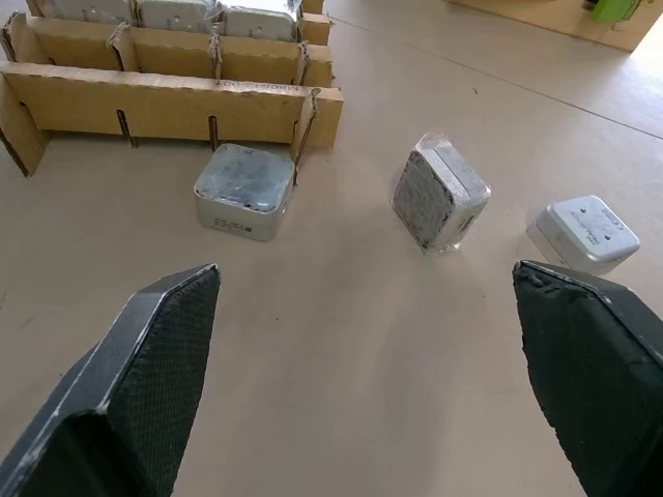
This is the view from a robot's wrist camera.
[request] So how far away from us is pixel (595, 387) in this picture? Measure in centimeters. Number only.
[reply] 6.7
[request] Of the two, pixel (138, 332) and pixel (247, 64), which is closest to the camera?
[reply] pixel (138, 332)
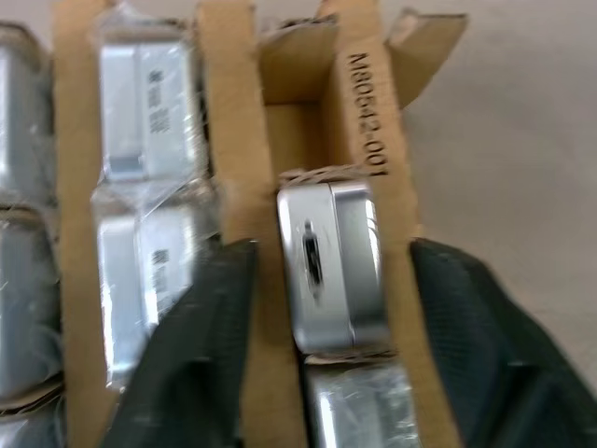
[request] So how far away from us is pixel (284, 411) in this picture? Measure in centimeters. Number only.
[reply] 9.6
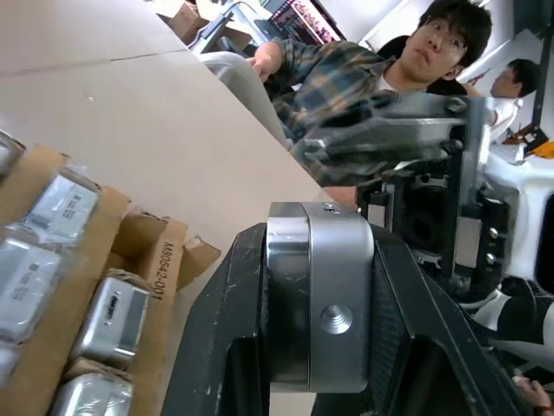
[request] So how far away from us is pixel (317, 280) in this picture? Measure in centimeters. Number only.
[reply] 7.2
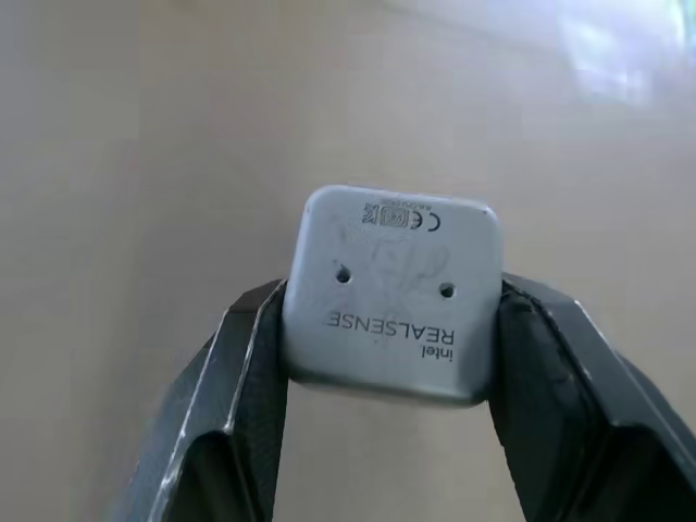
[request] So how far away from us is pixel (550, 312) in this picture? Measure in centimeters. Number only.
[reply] 7.0
